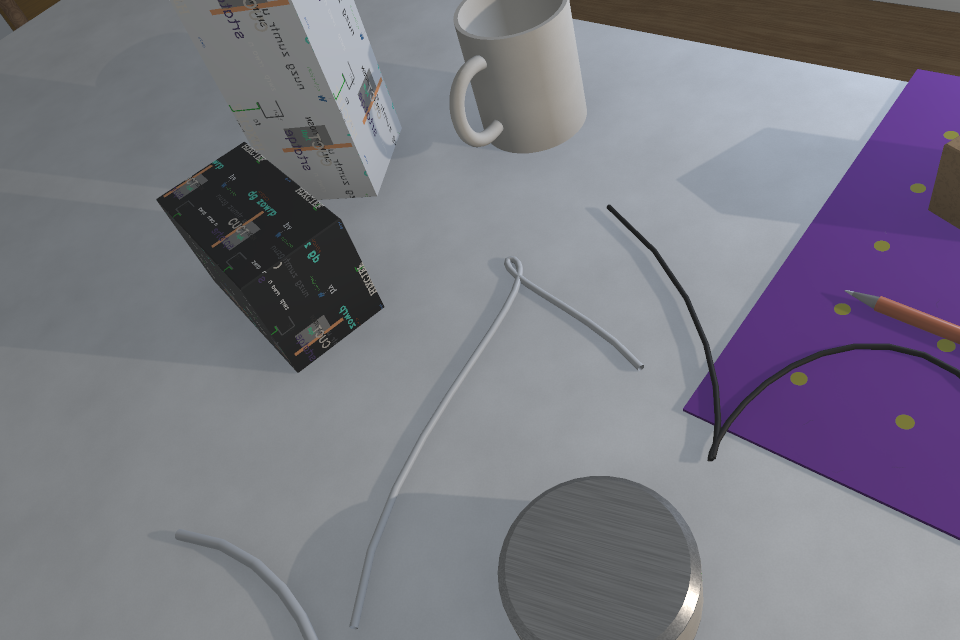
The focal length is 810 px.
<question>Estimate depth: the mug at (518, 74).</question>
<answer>About 52.4 centimetres.</answer>
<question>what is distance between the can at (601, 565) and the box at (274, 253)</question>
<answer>About 24.0 centimetres.</answer>
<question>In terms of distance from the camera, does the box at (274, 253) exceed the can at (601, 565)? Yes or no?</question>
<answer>Yes.</answer>
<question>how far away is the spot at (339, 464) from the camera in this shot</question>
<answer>About 44.1 centimetres.</answer>
